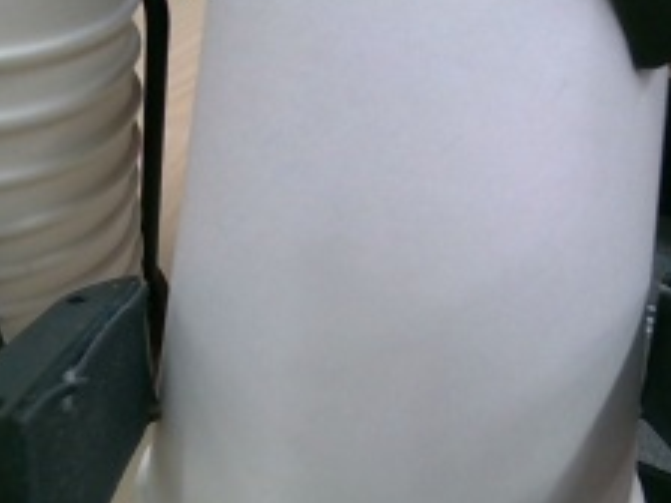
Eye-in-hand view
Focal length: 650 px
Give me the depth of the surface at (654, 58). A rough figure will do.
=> 8 cm
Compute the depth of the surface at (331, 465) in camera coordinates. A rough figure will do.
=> 7 cm
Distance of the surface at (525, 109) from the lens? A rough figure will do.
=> 7 cm
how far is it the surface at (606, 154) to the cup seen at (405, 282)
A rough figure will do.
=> 3 cm
